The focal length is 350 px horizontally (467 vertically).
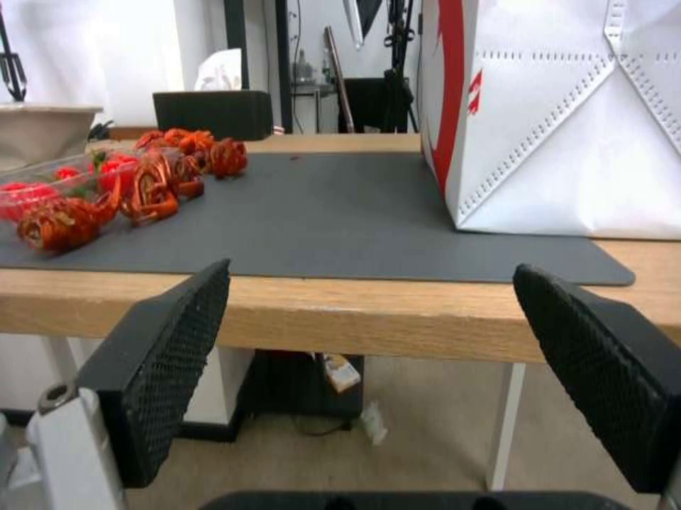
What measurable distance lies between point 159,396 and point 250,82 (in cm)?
102.9

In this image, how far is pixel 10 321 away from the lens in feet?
0.697

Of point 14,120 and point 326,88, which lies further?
point 326,88

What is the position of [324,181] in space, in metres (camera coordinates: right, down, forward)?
(-0.020, -0.066, 0.416)

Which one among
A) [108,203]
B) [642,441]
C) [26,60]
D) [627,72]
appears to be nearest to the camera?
[642,441]

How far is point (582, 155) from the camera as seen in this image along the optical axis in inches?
9.36

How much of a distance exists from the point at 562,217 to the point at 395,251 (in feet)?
0.410

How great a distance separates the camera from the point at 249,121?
2.367 feet

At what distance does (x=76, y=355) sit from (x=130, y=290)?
3.501 feet

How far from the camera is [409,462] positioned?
1.028 meters

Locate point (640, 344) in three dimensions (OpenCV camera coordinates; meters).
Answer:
(0.068, 0.015, 0.077)

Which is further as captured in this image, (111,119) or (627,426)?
(111,119)

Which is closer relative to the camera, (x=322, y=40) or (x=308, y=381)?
(x=308, y=381)

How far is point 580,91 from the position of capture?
0.230 m

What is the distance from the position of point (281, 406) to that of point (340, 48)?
2100 mm

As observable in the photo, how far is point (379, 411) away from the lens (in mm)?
1193

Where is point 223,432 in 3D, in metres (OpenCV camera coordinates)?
(-0.381, 0.433, 1.098)

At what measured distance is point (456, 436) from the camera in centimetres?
109.6

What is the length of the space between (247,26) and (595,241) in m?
0.967

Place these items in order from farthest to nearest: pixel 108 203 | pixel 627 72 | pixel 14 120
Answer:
pixel 14 120 → pixel 108 203 → pixel 627 72

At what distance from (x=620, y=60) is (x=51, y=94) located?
1090mm

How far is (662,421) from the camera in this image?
6.7 centimetres

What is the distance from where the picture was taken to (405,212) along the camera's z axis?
310 mm
